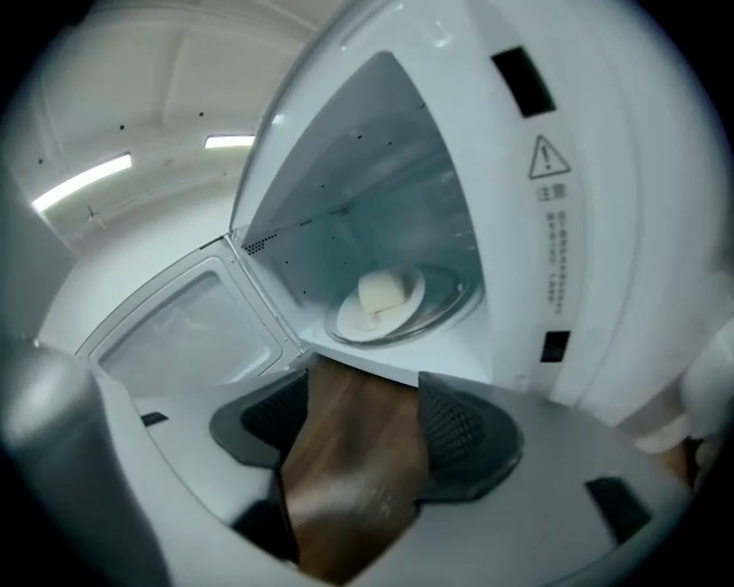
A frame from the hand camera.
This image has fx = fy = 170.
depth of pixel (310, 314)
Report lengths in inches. Roughly 12.1 in from the viewpoint.
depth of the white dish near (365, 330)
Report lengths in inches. Roughly 7.8 in from the viewpoint.
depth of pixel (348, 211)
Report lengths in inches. Roughly 15.3 in from the viewpoint.
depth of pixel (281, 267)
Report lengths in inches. Roughly 10.9 in from the viewpoint.
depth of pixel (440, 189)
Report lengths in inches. Roughly 10.7 in from the viewpoint.
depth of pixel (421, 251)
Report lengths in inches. Roughly 14.2 in from the viewpoint.
